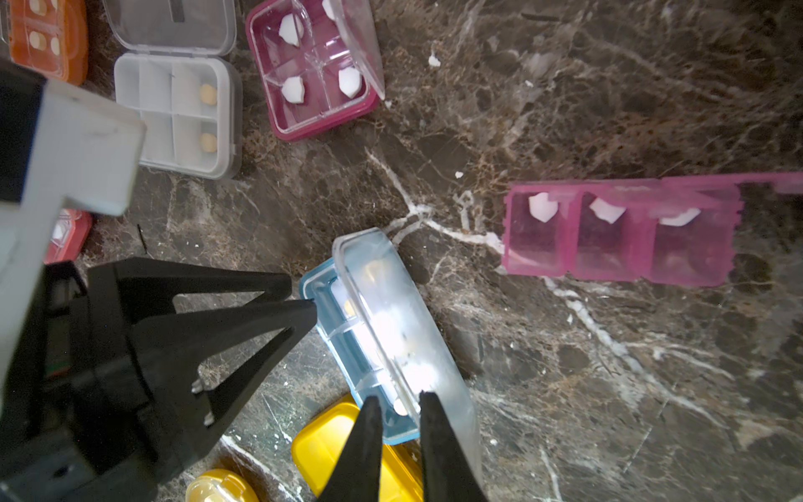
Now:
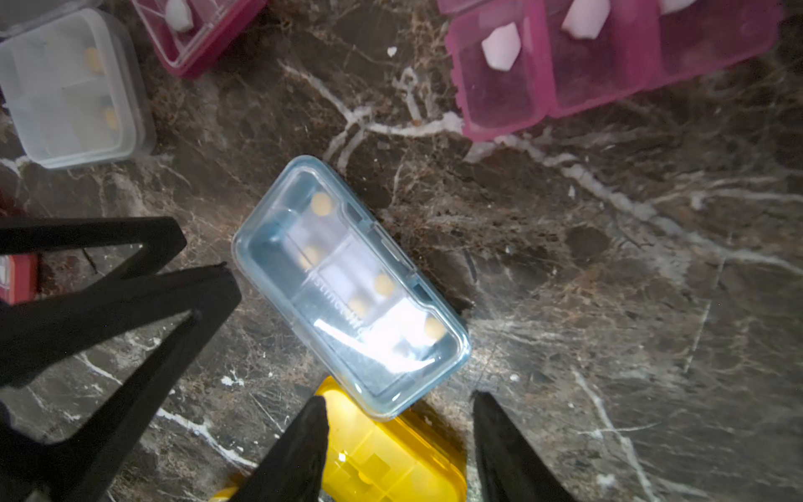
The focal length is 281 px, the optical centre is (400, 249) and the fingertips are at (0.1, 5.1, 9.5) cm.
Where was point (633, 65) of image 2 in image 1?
[632, 256]
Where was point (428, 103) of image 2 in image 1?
[477, 221]
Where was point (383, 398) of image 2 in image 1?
[385, 432]
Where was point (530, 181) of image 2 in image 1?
[541, 301]
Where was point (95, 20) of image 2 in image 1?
[220, 69]
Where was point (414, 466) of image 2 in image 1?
[398, 493]
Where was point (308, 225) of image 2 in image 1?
[361, 282]
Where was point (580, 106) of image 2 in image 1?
[591, 273]
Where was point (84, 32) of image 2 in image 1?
[207, 74]
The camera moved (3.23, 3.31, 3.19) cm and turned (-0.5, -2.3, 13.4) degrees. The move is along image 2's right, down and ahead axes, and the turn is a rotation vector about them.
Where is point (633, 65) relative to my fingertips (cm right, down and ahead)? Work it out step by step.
Same point in image 1: (632, 256)
Lens distortion: small, but non-square pixels can throw off triangulation
Depth ≈ 8.6 cm
Right of the camera ≈ 7.2 cm
Down from the camera ≈ -5.3 cm
From the fingertips = (right, down, depth) - fingertips = (7.2, -5.3, 8.6) - (0.1, 5.1, 9.5) = (7.1, -10.4, -0.9) cm
Between the fingers? no
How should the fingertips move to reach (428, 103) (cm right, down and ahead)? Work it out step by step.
Same point in image 1: (477, 221)
Lens distortion: small, but non-square pixels can throw off triangulation
Depth ≈ 12.3 cm
Right of the camera ≈ 1.2 cm
Down from the camera ≈ -5.9 cm
From the fingertips = (right, down, depth) - fingertips = (1.2, -5.9, 12.3) - (0.1, 5.1, 9.5) = (1.1, -11.0, 2.8) cm
Between the fingers? no
